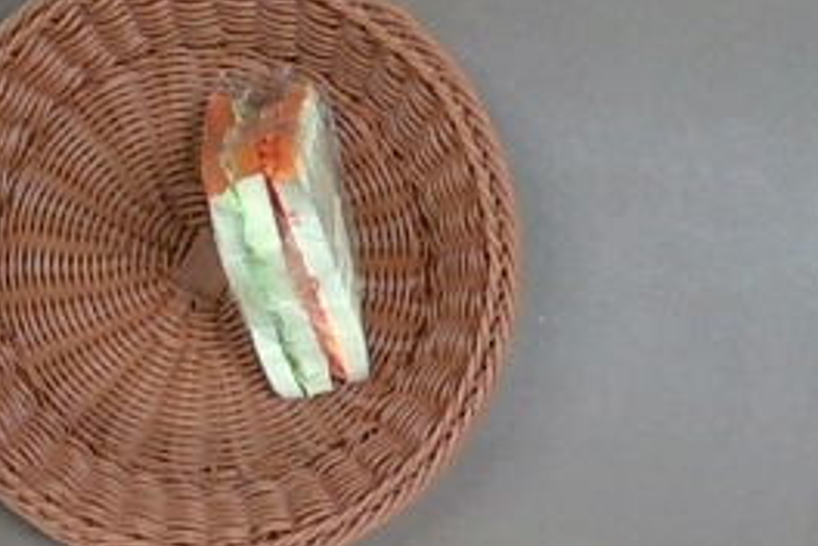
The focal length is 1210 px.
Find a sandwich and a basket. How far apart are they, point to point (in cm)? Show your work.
Sandwich: pixel (280, 240), depth: about 50.1 cm
Basket: pixel (29, 317), depth: about 60.2 cm
Offset across the image: about 12.5 cm
Depth offset = 60.2 - 50.1 = 10.1 cm
Total distance = sqrt(offset across the image^2 + depth offset^2) = sqrt(12.5^2 + 10.1^2) = 16.1 cm
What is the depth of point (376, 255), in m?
0.597
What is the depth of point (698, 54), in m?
0.598
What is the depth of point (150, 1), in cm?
55.8
